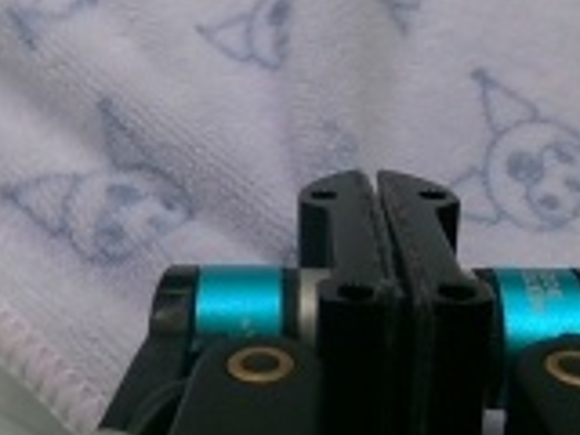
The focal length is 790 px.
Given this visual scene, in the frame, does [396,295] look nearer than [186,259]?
Yes

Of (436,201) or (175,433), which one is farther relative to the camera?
(436,201)

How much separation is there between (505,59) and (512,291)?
7.9cm

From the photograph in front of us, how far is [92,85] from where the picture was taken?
0.125 m

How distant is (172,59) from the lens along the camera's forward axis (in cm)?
13.3

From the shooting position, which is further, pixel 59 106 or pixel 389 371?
pixel 59 106

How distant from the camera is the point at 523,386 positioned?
0.236ft

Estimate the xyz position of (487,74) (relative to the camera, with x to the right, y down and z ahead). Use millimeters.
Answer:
(37, -27, 148)

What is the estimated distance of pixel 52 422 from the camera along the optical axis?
96 millimetres

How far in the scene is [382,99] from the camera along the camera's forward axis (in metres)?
0.138

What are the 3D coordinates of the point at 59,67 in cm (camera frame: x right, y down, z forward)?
(-3.7, -2.4, 12.7)

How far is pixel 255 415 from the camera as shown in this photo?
2.61 inches

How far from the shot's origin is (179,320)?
85 millimetres

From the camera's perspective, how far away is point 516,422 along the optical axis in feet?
0.243

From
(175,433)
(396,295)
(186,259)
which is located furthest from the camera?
(186,259)

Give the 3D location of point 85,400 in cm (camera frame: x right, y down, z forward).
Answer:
(-2.3, 2.1, 9.0)

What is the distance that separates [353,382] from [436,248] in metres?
0.019

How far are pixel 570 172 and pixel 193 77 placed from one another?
0.217 feet

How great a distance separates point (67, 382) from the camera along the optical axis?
9.1 centimetres

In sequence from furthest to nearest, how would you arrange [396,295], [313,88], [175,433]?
[313,88], [396,295], [175,433]

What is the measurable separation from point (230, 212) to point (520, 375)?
2.14 inches

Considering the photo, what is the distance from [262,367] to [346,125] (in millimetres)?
65
